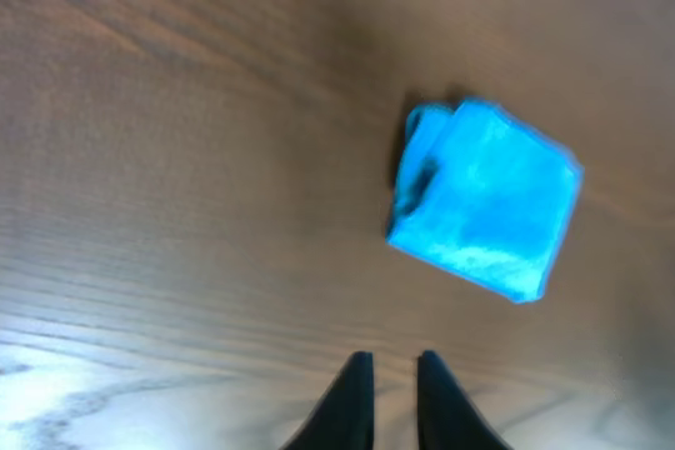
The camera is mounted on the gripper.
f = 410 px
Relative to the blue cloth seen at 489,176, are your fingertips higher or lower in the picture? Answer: Lower.
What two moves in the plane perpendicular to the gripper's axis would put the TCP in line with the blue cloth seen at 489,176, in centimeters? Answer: Right: 7.5 cm, down: 2.8 cm.
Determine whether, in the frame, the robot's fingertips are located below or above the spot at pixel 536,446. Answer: Above.
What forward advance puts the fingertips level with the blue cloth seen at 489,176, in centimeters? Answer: 21.6 cm.
